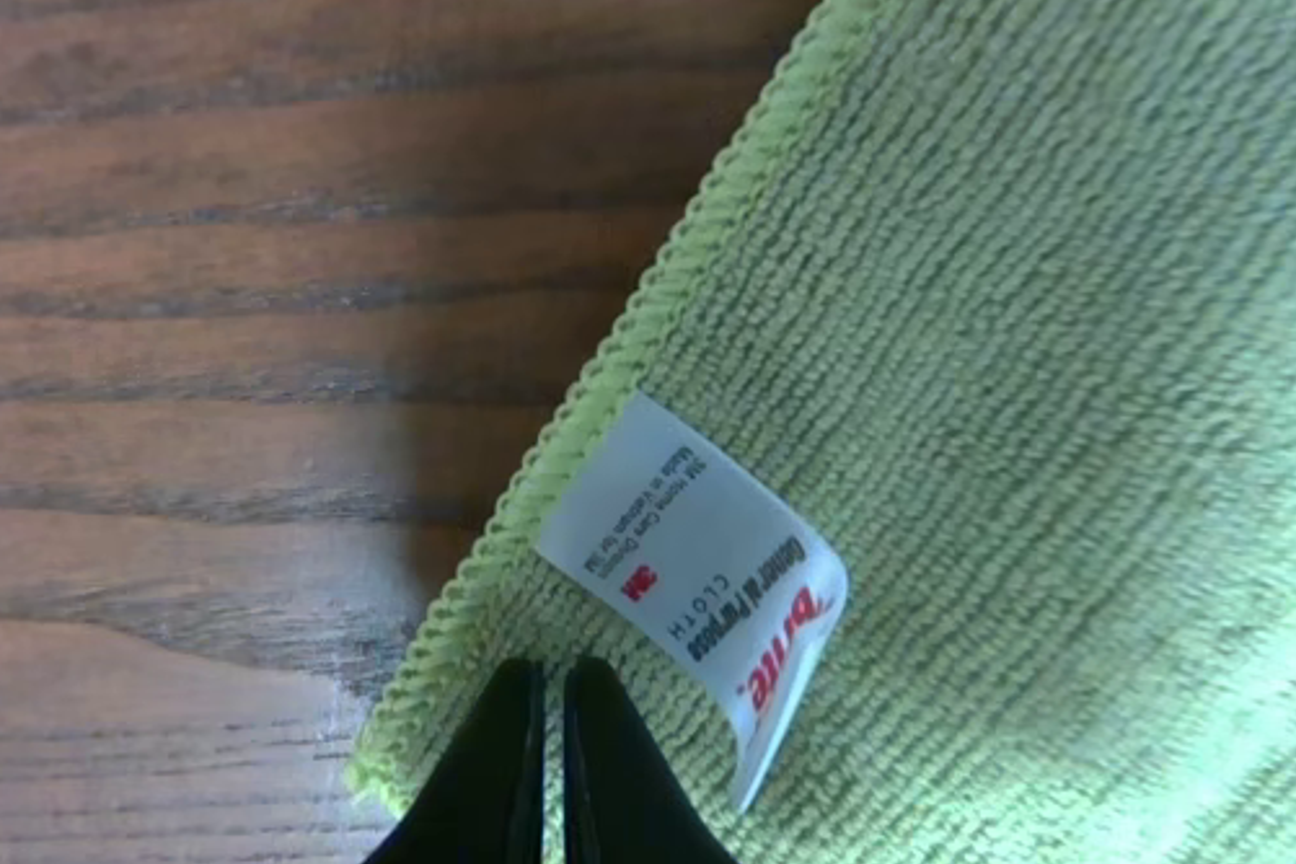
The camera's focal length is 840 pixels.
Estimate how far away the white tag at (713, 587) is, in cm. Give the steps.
Physical span ≈ 3.4 cm
Edge pixels: (603, 445), (798, 696)
Span in the image = √((798 - 603)² + (696 - 445)²) = 318 px
Depth = focal length · physical span / span in the image = 840 · 3.4 / 318 = 9.0 cm
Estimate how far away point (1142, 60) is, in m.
0.077
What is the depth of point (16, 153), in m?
0.097
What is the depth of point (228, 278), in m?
0.096
